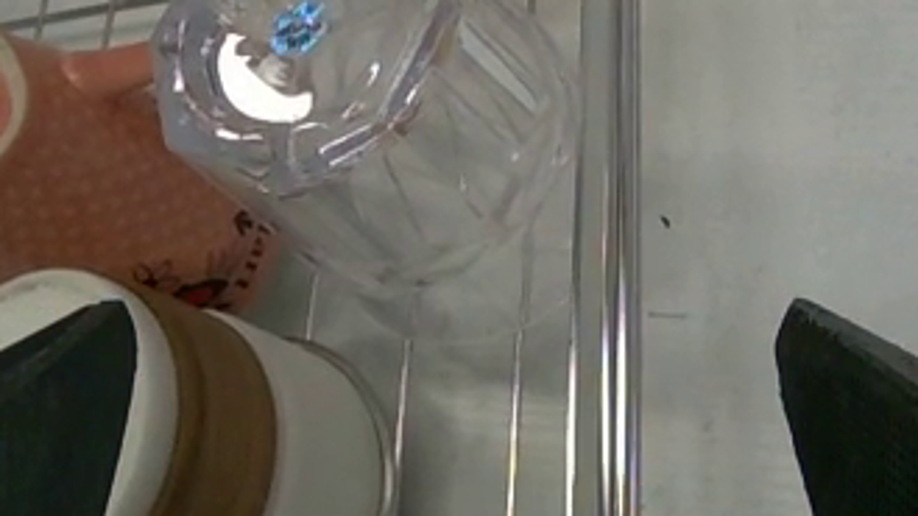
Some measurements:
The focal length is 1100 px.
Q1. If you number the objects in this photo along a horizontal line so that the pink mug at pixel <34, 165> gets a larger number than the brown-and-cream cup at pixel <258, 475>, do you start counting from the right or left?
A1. Right

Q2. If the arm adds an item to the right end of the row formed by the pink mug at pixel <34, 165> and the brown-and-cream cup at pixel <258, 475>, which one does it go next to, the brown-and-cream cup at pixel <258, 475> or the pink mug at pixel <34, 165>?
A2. The brown-and-cream cup

